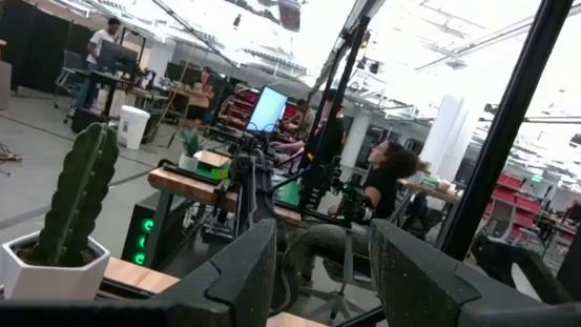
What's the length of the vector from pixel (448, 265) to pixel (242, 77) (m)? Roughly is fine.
5.80m
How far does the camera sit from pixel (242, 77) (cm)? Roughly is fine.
563cm
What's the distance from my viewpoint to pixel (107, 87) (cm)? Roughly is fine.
556cm
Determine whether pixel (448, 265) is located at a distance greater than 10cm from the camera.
no
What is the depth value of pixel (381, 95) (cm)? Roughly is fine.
542cm
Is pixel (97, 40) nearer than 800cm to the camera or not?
yes
